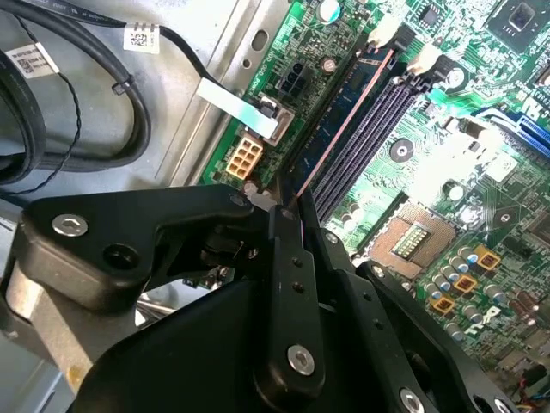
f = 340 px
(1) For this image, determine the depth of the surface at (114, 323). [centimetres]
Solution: 6.7 centimetres.
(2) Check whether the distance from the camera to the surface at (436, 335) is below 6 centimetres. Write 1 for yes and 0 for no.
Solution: 0
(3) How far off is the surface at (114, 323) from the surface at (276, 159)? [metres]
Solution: 0.111 metres.
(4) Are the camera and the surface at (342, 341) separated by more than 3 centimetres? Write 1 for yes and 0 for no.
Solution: 1
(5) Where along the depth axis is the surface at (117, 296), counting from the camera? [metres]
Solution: 0.065 metres.
